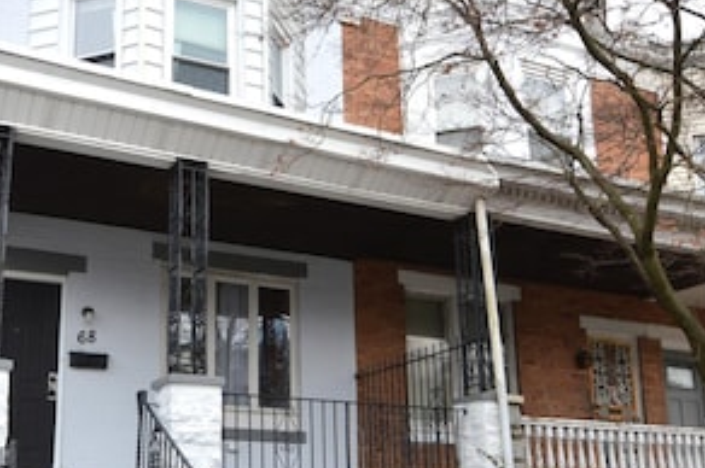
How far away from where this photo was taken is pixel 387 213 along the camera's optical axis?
9.83m

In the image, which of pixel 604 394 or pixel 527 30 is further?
pixel 604 394

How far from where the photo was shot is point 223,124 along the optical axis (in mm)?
8003

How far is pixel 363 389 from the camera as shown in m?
10.7

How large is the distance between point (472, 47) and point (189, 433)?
5727 mm

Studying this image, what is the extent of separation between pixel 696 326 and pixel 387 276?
3966mm

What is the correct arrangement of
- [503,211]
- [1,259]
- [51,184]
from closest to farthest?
[1,259]
[51,184]
[503,211]

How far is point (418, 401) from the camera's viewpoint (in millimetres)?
11337

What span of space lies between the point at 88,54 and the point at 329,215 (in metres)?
3.31

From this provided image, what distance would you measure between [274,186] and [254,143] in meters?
0.62

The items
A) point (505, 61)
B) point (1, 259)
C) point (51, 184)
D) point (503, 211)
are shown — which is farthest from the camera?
point (505, 61)

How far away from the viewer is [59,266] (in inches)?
355

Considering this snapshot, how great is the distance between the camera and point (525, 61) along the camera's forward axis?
12241 millimetres

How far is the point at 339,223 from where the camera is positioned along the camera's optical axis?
9.95 metres

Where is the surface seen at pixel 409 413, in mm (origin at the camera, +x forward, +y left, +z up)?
(10380, -662, -2155)

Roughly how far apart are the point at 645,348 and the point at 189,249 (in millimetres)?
8099

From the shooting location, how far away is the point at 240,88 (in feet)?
33.2

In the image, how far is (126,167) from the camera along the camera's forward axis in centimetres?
811

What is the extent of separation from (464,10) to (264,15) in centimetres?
286

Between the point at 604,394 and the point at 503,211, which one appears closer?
the point at 503,211

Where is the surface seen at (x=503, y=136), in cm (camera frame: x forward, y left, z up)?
(1144, -183, 120)

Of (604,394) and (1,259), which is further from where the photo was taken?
(604,394)

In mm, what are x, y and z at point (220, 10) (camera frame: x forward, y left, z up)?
(10419, 1588, 2643)
